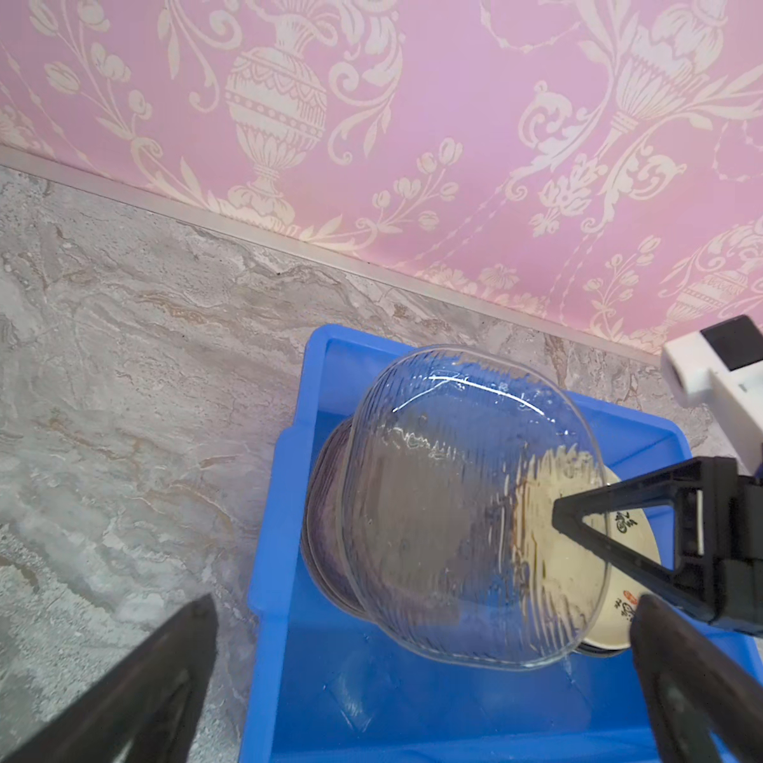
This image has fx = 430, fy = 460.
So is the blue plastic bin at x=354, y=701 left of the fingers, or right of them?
Left

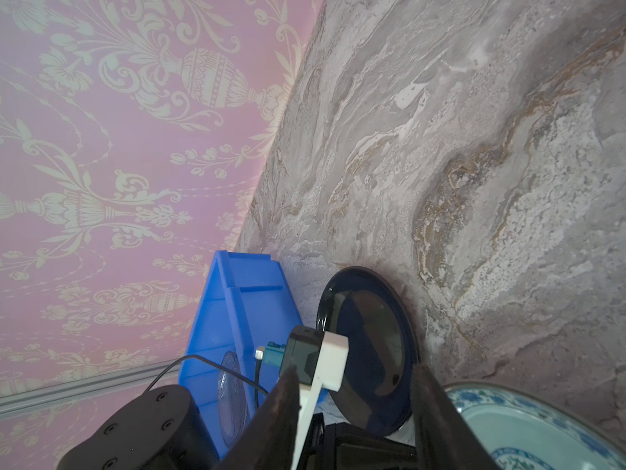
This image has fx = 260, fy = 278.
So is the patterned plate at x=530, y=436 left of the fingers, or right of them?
Right

